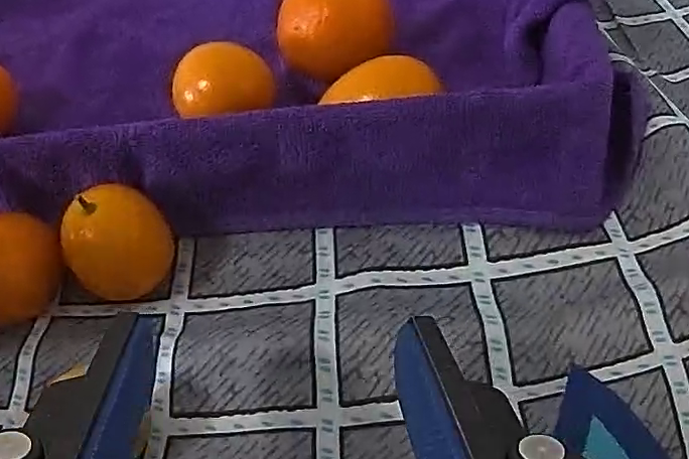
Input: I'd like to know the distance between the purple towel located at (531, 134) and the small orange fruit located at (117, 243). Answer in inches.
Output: Approximately 4.4 inches.
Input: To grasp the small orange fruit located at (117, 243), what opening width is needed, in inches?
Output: Close to 1.1 inches.
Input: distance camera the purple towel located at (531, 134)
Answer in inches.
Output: The depth is 6.0 inches.
